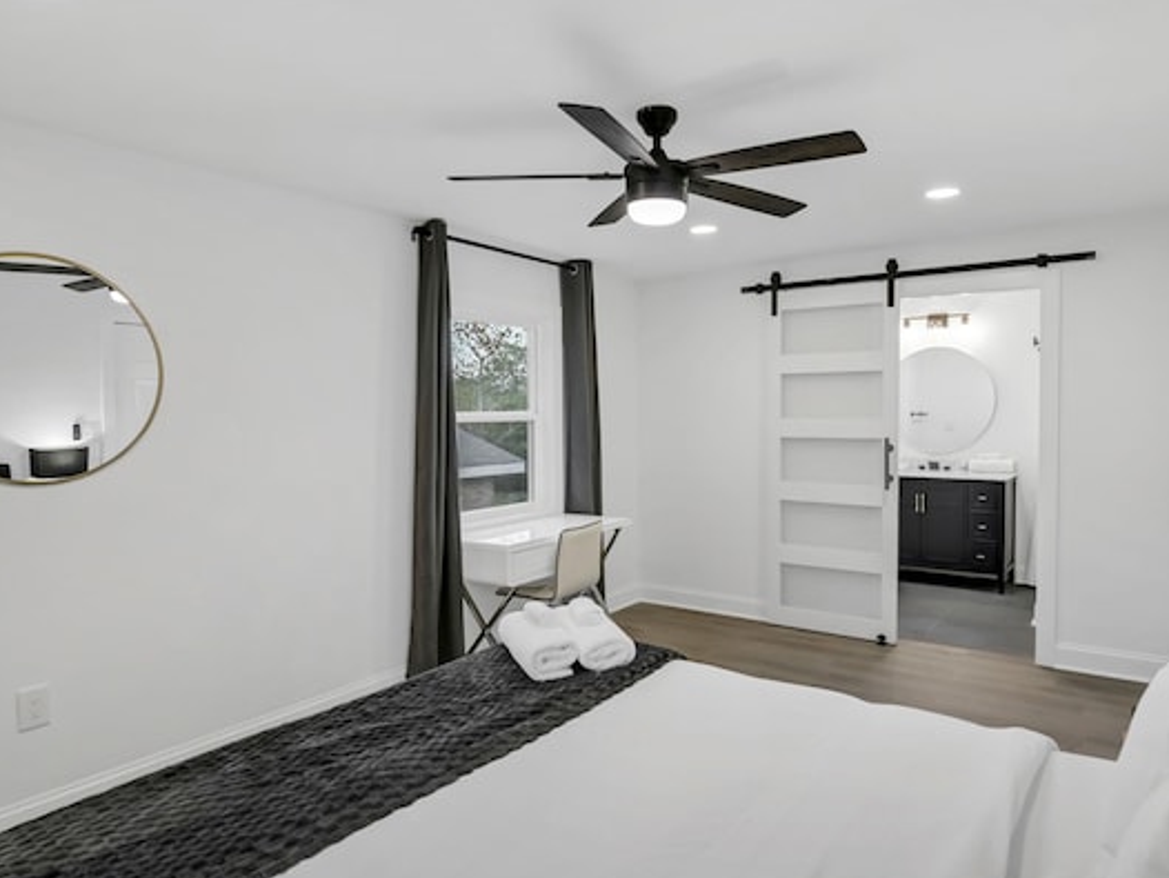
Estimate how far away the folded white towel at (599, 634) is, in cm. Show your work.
Opposite edges: (585, 596), (608, 670)
Real span ≈ 24.1 cm
Apparent span = √((608 - 585)² + (670 - 596)²) = 77 px
Focal length ≈ 780 px
Distance = focal length · real span / apparent span = 780 · 24.1 / 77 = 244.1 cm
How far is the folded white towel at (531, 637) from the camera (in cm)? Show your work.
Opposite edges: (516, 610), (563, 678)
Real span ≈ 24.9 cm
Apparent span = √((563 - 516)² + (678 - 610)²) = 83 px
Distance = focal length · real span / apparent span = 780 · 24.9 / 83 = 234.0 cm
